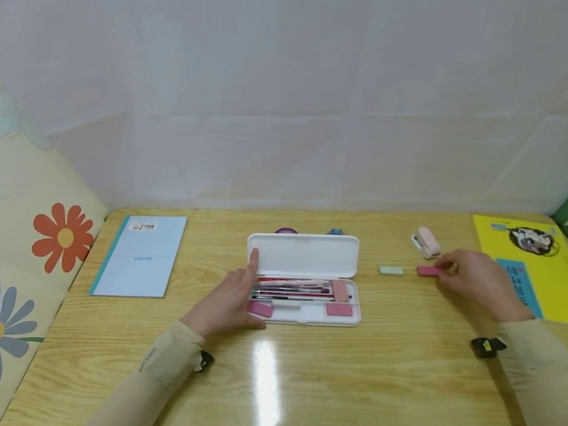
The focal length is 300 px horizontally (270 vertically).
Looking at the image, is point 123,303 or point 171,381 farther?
point 123,303

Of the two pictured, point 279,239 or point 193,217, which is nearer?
point 279,239

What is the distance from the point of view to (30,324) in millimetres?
456

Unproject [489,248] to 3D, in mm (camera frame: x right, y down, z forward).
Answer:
(408, 78, 623)

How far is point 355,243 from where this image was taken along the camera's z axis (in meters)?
0.55

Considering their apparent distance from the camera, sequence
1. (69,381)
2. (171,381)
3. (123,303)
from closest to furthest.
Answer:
1. (171,381)
2. (69,381)
3. (123,303)

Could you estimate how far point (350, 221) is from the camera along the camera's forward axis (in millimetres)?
690

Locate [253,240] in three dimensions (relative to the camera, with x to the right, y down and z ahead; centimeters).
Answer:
(-5.8, 5.7, 55.7)

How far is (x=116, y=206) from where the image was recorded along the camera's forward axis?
0.67 meters

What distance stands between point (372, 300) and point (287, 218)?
0.860ft

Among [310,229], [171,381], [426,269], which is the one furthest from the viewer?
[310,229]

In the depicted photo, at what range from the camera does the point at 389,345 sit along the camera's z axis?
20.02 inches

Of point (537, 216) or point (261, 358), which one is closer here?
point (261, 358)

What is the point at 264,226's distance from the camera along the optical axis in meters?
0.67

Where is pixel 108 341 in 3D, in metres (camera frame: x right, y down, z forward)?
(-0.296, 0.238, 0.482)

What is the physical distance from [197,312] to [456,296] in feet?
1.42

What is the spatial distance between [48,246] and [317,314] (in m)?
0.49

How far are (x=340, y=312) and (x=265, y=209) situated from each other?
0.30 m

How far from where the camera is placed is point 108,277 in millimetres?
557

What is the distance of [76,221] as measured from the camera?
56.9 centimetres

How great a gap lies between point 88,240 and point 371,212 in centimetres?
63.1

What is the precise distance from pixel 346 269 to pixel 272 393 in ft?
0.84

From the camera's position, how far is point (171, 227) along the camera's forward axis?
0.64 metres
